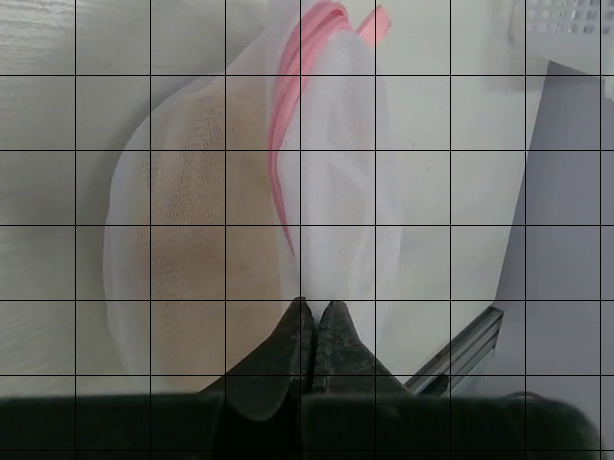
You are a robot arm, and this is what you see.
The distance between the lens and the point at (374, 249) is 179 millimeters.
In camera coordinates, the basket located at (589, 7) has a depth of 383 millimeters.
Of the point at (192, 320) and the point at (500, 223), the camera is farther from the point at (500, 223).
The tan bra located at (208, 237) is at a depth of 206 millimeters.
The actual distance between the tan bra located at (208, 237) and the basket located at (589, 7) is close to 378 millimeters.
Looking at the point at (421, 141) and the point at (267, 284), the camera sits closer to the point at (267, 284).
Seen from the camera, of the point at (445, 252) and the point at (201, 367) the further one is the point at (445, 252).
